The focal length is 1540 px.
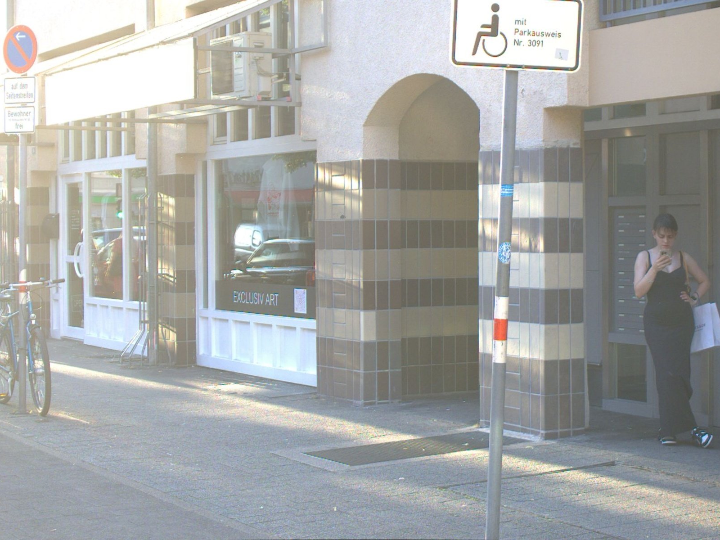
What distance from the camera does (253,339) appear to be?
50.7 feet

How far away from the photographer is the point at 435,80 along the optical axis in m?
11.9

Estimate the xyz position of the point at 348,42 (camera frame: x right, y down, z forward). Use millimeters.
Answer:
(-99, -1912, 13051)

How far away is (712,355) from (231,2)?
689cm

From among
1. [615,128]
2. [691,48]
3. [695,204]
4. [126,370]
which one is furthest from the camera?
[126,370]

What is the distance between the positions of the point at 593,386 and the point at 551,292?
732 mm

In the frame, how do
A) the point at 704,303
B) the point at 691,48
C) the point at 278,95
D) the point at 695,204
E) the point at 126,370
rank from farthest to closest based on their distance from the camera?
the point at 126,370, the point at 278,95, the point at 695,204, the point at 704,303, the point at 691,48

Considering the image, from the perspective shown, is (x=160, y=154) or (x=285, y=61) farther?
(x=160, y=154)

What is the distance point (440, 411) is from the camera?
12701mm

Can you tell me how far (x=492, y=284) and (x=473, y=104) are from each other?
1.58 meters

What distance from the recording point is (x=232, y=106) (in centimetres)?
1336

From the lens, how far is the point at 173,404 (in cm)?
1363

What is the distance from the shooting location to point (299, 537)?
26.5ft

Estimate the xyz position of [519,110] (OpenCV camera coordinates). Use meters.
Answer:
(1.13, -1.13, 10.96)

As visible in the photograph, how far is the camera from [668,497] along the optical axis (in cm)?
882

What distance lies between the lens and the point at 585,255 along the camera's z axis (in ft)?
35.2

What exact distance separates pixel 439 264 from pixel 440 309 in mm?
386

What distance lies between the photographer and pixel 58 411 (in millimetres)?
12549

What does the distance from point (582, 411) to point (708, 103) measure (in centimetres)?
243

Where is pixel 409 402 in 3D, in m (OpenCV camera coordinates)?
(0.42, 1.10, 12.92)

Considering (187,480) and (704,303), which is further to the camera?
(704,303)

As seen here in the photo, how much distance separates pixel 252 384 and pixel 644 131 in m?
5.09
